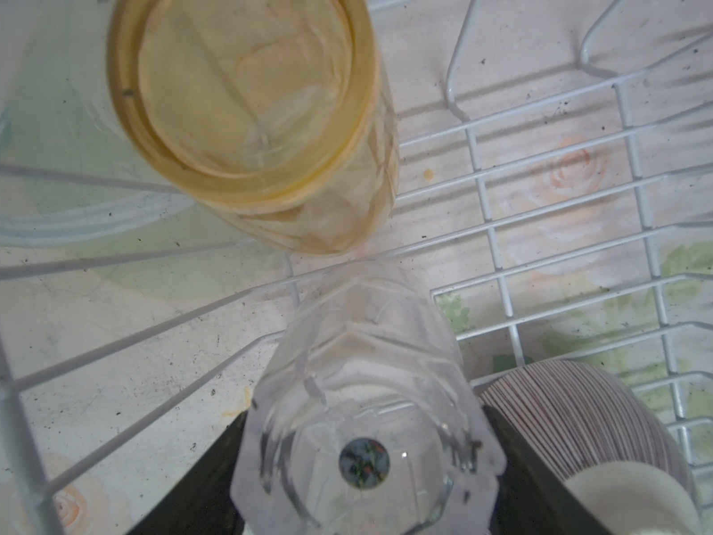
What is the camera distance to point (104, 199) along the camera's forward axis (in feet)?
0.613

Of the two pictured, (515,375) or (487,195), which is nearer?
(515,375)

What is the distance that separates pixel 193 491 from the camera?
0.068 meters

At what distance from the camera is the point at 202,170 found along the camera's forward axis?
7.1 cm

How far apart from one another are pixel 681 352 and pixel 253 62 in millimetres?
269

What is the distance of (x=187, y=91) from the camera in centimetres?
7.0

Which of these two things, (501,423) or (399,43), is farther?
(399,43)

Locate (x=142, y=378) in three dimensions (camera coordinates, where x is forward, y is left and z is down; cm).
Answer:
(19.5, 13.3, 6.4)

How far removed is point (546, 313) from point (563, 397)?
6.0 cm

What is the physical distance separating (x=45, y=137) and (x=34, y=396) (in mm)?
150

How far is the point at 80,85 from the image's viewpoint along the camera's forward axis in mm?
182

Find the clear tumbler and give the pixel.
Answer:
(367, 394)

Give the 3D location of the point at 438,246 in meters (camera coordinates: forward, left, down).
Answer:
(0.181, -0.050, -0.012)

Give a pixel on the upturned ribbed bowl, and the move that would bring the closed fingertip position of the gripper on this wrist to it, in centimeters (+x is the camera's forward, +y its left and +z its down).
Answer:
(576,416), offset (3.2, -9.2, 1.2)

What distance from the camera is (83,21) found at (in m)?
0.178

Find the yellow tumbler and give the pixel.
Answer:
(252, 116)

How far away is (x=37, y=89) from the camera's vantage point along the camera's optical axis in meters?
0.183

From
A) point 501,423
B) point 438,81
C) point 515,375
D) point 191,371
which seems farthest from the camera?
point 191,371

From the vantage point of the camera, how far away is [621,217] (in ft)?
0.575

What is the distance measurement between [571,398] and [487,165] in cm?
12.2
